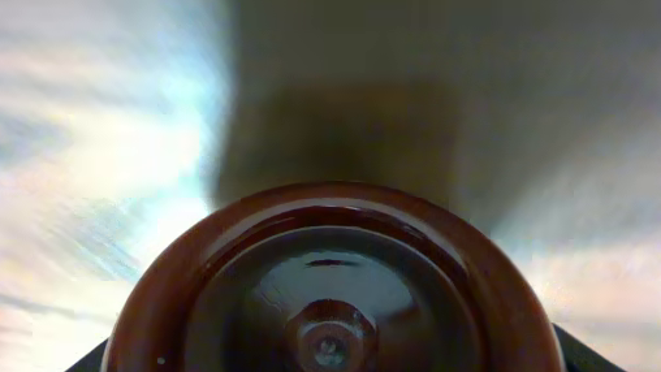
<question>From where the camera is, is pixel (87, 184) the more distant one compared to pixel (151, 47)? Reply YES or NO.</question>
<answer>YES</answer>
<question>From the camera's viewpoint, is pixel (349, 171) closer in than pixel (552, 7)? Reply YES or NO.</question>
<answer>NO</answer>
<question>Pixel (508, 203) and pixel (436, 362): which one is nearer to the camera? Answer in a sentence.</question>
<answer>Pixel (436, 362) is the nearer one.</answer>
<question>how far apart pixel (151, 47) and pixel (345, 221)
Answer in a sentence.</question>
<answer>That's roughly 0.055 m.</answer>
<question>Depth to pixel (345, 221), please. Answer in a sentence.</question>
<answer>It's about 0.083 m away.</answer>
